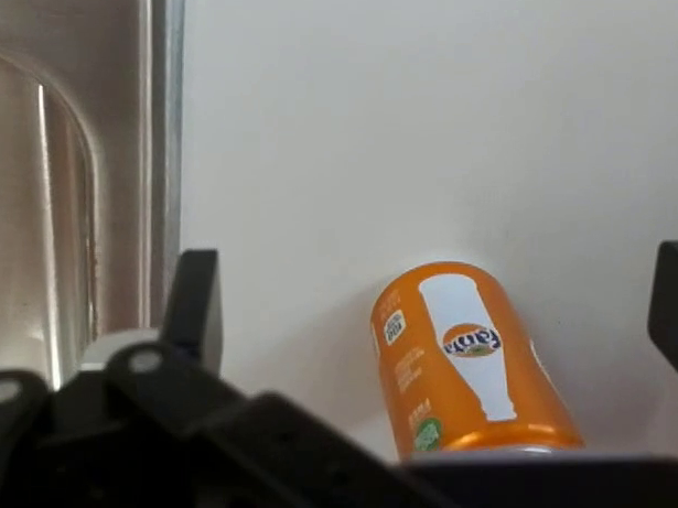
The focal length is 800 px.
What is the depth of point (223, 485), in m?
0.090
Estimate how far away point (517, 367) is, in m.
0.260
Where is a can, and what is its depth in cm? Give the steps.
Location: (469, 360)
Endpoints: (382, 386), (533, 348)
Apparent span = sqrt((533 - 382)^2 + (386 - 348)^2) = 156 px
Physical span ≈ 5.3 cm
Depth = focal length * physical span / apparent span = 800 * 5.3 / 156 = 27.2 cm
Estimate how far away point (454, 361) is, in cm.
26.3
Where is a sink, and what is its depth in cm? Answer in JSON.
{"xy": [128, 152], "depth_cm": 29.2}
